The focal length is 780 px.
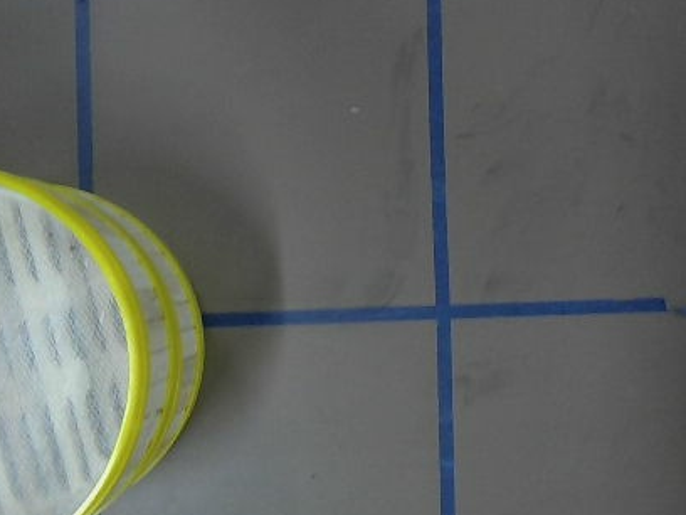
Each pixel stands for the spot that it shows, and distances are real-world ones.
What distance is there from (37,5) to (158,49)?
0.287 ft

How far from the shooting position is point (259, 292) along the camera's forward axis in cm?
52.9

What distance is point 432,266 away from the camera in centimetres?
52.2

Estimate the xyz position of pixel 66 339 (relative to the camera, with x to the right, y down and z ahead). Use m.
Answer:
(-0.163, 0.048, 0.473)

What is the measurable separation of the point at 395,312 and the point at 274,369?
0.089 meters

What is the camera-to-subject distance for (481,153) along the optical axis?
0.524m

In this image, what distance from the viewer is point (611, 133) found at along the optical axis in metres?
0.519

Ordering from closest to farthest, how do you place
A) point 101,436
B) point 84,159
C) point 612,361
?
point 101,436
point 612,361
point 84,159

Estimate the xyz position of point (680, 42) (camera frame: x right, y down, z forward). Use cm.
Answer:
(22.8, -14.5, 52.0)

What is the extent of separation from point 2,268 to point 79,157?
104 mm

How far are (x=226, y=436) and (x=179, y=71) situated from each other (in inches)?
9.74

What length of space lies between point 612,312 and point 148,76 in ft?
1.150

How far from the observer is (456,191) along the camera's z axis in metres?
0.524

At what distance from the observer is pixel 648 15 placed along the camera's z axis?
1.712ft

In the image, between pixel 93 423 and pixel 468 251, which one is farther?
pixel 468 251

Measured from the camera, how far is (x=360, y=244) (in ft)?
1.725

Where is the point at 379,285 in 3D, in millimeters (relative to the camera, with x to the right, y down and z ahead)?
(24, 19, 523)

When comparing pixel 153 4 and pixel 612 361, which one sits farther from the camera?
pixel 153 4

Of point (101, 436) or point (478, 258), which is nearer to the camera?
point (101, 436)

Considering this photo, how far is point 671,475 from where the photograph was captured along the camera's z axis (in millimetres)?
504

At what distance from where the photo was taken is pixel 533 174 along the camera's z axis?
0.521m

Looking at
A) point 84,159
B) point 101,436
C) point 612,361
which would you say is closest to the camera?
point 101,436

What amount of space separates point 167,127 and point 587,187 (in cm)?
28.6
